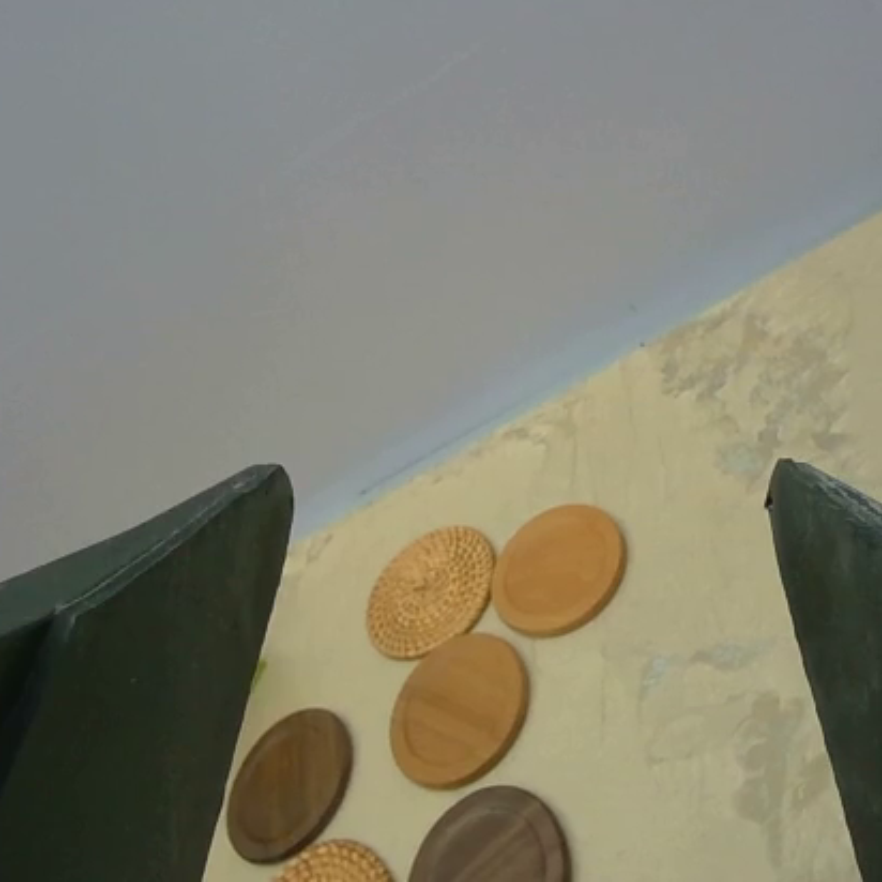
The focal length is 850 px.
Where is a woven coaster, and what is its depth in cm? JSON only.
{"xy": [433, 591], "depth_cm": 55.6}
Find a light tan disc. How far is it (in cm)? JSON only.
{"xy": [561, 566], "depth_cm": 51.4}
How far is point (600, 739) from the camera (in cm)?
42.7
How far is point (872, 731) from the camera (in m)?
0.105
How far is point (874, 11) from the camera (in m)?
0.559
